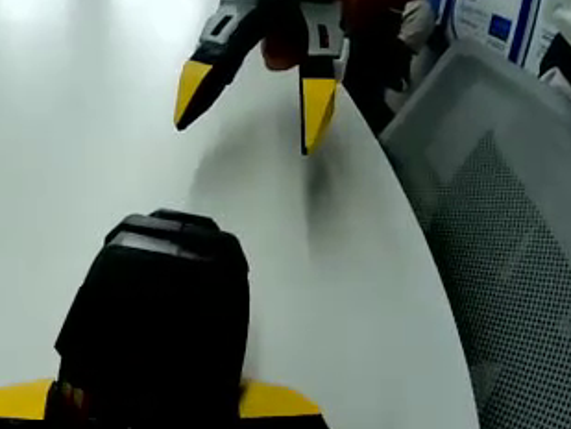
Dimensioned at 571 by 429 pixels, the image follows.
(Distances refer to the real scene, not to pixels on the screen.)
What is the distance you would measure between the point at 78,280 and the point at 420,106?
365mm

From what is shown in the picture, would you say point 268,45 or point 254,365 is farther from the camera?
point 268,45

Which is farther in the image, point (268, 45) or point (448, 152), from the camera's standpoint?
point (448, 152)

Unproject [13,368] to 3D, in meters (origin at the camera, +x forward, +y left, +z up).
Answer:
(0.123, 0.107, -0.067)

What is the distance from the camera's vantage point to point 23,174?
8.40 inches

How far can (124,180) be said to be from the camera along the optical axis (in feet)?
0.79

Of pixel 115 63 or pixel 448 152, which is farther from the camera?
pixel 115 63

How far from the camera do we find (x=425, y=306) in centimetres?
23.9

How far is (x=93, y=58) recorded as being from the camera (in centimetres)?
40.9

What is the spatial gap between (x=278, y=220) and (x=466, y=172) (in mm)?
178

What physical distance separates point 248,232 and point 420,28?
2.29 meters

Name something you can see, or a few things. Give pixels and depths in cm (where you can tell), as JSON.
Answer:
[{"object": "tape measure", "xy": [154, 326], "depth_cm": 7.7}, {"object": "grey mesh chair", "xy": [558, 307]}]

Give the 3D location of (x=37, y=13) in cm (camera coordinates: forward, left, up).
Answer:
(56.4, 44.6, 39.7)

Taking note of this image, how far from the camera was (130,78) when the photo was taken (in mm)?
379

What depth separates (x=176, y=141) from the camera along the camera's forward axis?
30.0cm

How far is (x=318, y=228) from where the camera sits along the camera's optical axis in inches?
10.44

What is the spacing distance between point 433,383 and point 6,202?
0.27m

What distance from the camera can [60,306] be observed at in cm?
15.5
